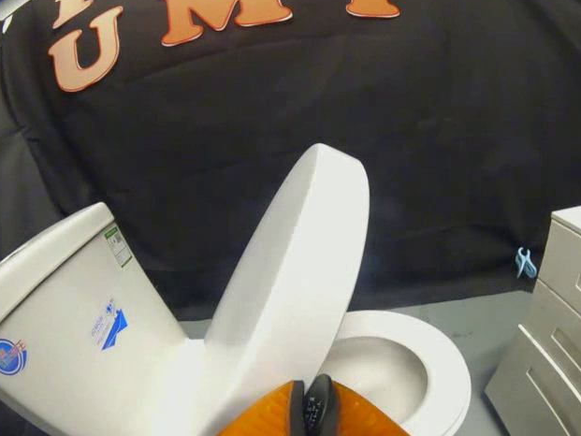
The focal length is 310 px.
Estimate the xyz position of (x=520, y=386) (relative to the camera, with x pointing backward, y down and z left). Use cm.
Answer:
(-41.8, 39.4, -49.7)

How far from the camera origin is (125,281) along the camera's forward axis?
0.448 m

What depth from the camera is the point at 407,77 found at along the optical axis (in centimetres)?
80.4

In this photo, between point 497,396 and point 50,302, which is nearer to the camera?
point 50,302

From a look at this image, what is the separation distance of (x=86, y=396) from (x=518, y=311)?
1.325 meters

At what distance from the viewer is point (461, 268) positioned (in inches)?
41.84

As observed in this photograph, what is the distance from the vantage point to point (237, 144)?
2.982ft

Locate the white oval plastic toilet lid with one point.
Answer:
(287, 286)

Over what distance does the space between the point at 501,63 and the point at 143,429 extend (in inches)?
55.91

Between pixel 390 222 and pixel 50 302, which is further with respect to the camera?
pixel 390 222

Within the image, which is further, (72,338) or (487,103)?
(487,103)

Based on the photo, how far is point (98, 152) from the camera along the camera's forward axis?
0.921m

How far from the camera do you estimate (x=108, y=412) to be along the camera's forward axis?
0.263m

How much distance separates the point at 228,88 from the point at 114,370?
854 millimetres

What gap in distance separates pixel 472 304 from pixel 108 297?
1195 millimetres

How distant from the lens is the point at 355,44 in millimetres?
770

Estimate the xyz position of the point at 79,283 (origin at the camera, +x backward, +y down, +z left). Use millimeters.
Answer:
(-331, 85, 283)

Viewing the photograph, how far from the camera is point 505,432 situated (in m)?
0.439
